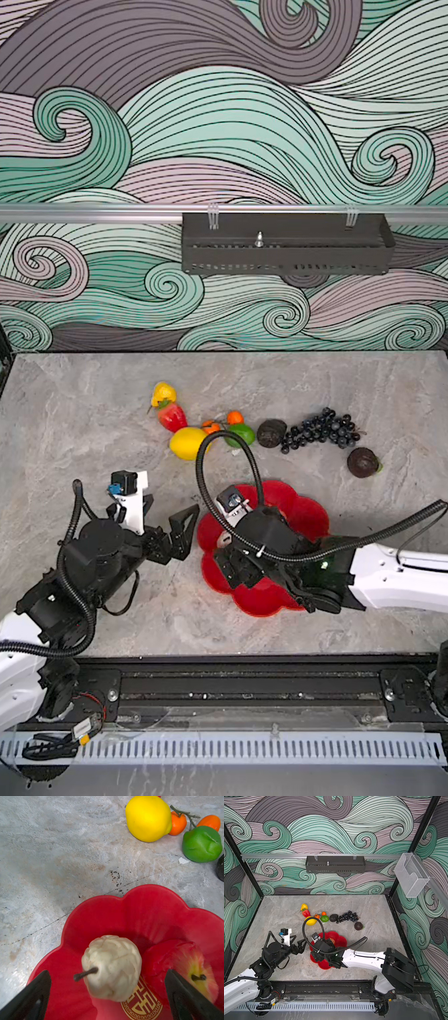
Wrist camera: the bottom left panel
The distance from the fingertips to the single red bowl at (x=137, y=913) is 103 millimeters.
